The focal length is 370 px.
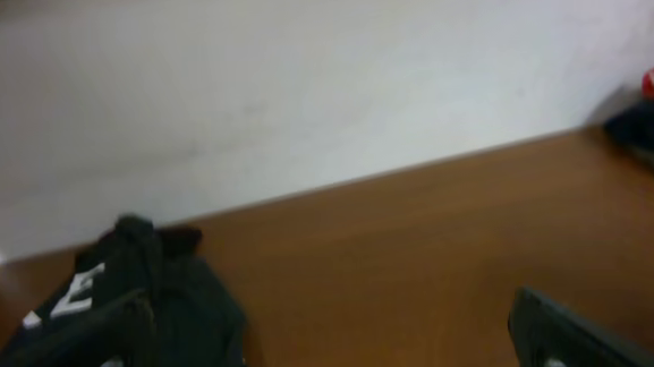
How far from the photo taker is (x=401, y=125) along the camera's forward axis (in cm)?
62.8

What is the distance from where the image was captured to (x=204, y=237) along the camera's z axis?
1.989 ft

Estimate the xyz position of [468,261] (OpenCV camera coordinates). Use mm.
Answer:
(180, 98, 463)

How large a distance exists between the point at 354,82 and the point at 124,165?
0.395 meters

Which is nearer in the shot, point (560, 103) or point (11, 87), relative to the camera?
point (11, 87)

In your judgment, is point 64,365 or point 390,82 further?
point 390,82

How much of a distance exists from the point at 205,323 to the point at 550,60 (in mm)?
657

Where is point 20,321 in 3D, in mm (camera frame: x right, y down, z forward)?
(-426, 192, 521)

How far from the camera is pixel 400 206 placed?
1.894 ft

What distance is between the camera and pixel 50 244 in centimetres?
65.8

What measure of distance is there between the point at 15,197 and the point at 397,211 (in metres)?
0.617

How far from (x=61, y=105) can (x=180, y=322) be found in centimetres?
36.5

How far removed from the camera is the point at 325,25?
20.77 inches

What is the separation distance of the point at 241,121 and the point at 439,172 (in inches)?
13.51

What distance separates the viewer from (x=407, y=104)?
0.609 meters

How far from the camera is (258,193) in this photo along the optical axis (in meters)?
0.659

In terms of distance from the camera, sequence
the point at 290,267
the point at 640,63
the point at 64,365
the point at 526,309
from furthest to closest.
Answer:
the point at 640,63 > the point at 290,267 > the point at 526,309 > the point at 64,365

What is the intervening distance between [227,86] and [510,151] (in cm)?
49.9

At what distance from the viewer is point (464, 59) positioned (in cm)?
58.1

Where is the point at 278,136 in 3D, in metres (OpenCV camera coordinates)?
(-0.080, -0.078, 0.608)

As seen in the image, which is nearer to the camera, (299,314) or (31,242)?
(299,314)

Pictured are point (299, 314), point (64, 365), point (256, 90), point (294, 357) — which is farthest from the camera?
point (256, 90)

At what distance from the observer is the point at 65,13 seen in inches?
18.93
